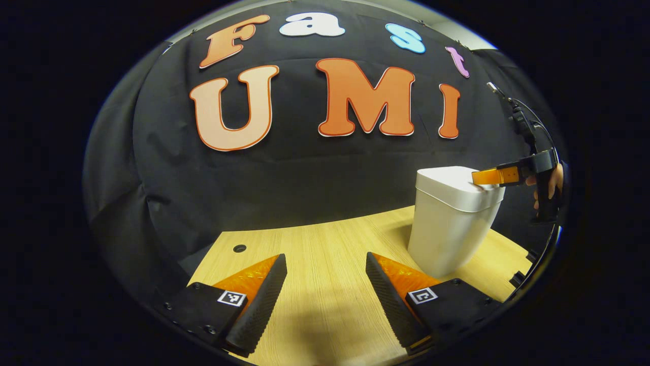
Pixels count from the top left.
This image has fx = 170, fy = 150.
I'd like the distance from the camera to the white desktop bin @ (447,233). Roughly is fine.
It's 0.27 metres away.

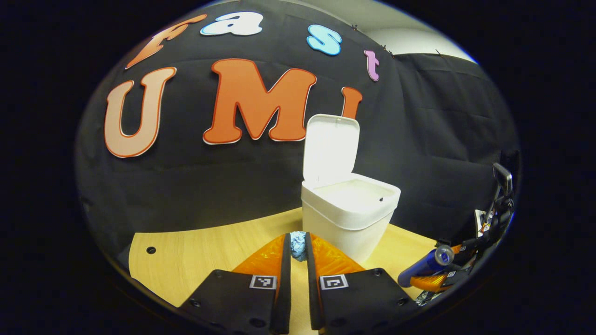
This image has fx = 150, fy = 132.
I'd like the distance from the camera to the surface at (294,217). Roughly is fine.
It's 0.65 metres away.

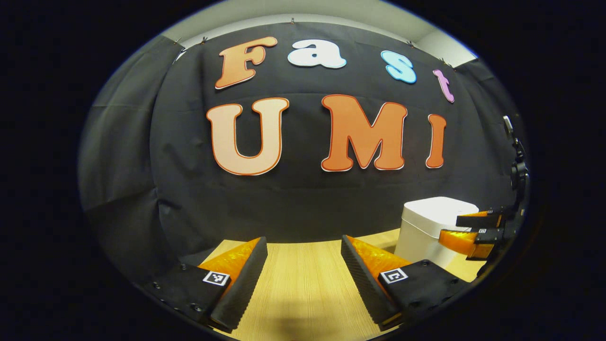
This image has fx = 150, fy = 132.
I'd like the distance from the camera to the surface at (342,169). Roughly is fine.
It's 0.50 metres away.

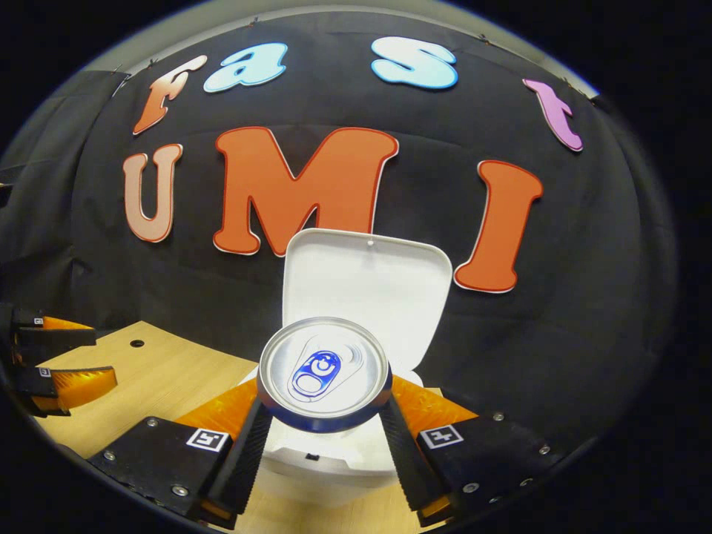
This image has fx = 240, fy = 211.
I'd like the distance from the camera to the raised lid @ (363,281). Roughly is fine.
It's 0.25 metres away.

